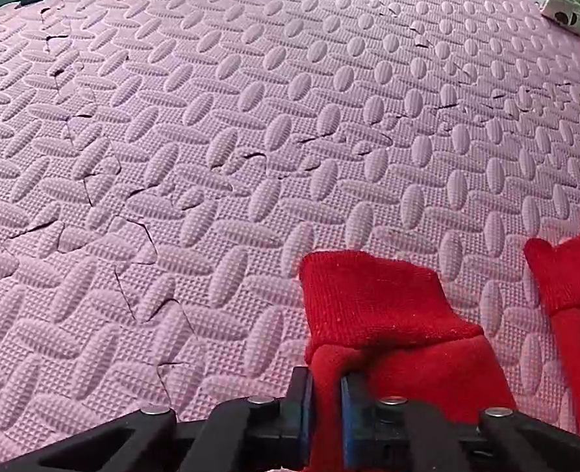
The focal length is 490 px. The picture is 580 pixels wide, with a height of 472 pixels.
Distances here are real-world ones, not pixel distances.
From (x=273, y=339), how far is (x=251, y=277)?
33mm

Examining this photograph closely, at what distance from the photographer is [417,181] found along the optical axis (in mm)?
289

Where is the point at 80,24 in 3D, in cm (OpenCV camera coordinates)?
(-17.7, -17.8, 35.1)

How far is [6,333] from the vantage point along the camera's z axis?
0.195 meters

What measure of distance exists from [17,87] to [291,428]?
1.027 ft

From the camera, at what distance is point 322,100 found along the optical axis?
32.3 centimetres

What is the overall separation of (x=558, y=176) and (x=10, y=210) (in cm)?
36.4

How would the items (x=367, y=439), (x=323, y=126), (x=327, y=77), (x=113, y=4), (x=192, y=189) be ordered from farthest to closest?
(x=113, y=4) → (x=327, y=77) → (x=323, y=126) → (x=192, y=189) → (x=367, y=439)

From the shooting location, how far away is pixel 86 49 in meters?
0.328

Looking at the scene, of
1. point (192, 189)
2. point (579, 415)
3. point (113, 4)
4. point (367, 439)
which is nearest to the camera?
point (367, 439)

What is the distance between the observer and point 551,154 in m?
0.334

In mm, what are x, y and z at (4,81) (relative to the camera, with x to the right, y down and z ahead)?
(-210, -115, 297)

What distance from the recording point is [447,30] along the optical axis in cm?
42.8

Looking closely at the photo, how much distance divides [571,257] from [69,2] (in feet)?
1.489

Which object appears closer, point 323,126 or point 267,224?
point 267,224

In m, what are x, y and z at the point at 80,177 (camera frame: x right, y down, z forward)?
(-0.119, -0.034, 0.254)

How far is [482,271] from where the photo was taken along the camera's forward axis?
25.3 centimetres

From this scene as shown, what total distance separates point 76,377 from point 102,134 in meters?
0.152

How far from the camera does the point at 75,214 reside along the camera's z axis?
24.0 cm

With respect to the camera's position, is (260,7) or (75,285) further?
(260,7)

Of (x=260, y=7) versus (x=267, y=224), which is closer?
(x=267, y=224)

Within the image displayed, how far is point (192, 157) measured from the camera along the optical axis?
0.901 ft

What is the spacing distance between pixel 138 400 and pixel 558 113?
0.396 metres
